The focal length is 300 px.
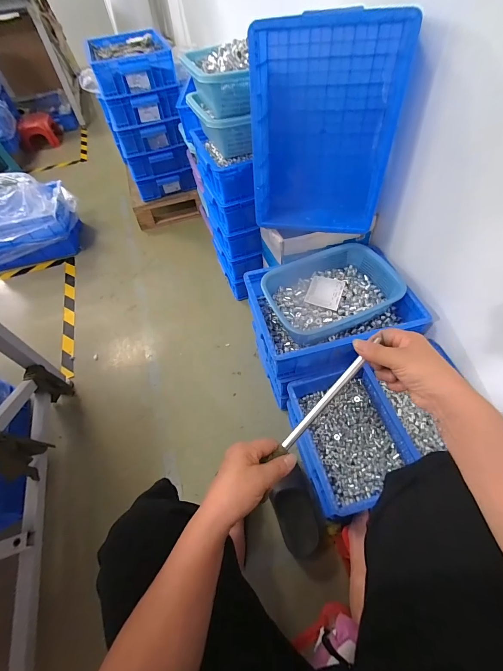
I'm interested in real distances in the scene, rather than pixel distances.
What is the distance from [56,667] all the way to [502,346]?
109.6 cm

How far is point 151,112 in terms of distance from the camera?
1.237m

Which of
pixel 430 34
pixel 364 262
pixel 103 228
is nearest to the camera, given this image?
pixel 430 34

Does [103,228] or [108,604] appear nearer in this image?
[108,604]

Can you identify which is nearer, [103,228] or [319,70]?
[319,70]

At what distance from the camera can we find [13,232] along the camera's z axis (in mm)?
1244

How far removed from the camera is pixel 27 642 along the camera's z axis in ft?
1.881

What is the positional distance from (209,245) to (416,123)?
100.8 cm

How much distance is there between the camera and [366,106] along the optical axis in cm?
70.6

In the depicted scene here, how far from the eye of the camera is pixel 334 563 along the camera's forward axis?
707 millimetres

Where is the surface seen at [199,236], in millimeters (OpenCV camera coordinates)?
(-265, -507, 1529)

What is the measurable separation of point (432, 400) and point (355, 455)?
0.450 m

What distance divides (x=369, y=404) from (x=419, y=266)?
382 millimetres

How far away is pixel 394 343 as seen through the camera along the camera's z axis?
38.2 cm

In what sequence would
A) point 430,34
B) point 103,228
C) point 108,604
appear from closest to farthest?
point 108,604, point 430,34, point 103,228

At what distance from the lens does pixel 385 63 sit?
2.103 feet

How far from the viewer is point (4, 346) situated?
2.716 ft

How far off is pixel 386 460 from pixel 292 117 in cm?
87.3

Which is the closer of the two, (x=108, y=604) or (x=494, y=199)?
(x=108, y=604)

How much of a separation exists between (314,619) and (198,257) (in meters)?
1.327

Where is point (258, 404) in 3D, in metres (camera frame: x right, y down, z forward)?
(0.022, 0.225, 0.981)

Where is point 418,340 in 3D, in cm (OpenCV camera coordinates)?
(20.4, 0.6, 36.5)

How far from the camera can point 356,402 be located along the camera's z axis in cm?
80.0
